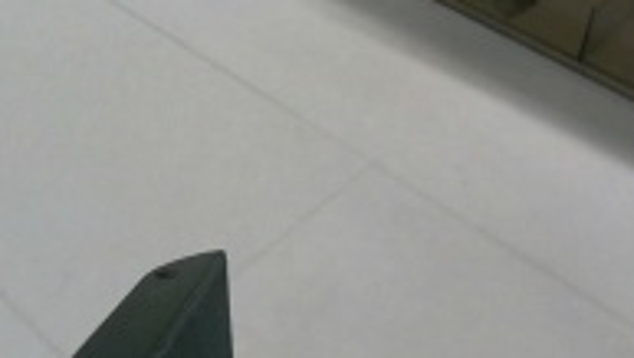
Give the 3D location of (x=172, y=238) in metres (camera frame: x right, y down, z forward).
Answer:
(-0.036, 0.015, 0.185)

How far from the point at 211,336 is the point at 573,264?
112 mm

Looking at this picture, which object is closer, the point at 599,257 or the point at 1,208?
the point at 599,257

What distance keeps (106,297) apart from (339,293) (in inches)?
2.19

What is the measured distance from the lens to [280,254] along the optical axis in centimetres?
17.9

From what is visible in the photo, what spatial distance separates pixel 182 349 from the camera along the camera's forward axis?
0.080 meters

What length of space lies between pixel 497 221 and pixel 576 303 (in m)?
0.030

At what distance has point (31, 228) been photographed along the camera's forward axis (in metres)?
0.190

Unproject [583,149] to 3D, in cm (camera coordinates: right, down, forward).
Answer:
(7.6, -0.8, 19.9)

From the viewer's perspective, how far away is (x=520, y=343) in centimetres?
15.7

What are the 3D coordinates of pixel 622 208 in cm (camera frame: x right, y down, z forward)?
(8.1, 0.8, 18.3)

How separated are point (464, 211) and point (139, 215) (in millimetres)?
85

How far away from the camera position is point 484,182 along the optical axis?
0.193m

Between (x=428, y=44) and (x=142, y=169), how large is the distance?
0.099 metres

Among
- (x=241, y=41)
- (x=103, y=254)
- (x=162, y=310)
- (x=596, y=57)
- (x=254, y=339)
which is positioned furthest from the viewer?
(x=241, y=41)

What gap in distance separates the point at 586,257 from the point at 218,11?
149 mm

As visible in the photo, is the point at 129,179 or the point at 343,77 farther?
the point at 343,77

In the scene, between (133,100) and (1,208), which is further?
(133,100)

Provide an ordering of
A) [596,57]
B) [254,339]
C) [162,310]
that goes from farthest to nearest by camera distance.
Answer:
[596,57] > [254,339] > [162,310]

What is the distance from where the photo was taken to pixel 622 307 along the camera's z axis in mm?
162

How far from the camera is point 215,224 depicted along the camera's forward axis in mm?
187

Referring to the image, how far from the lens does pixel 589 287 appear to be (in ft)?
0.547

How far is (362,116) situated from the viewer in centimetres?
21.3
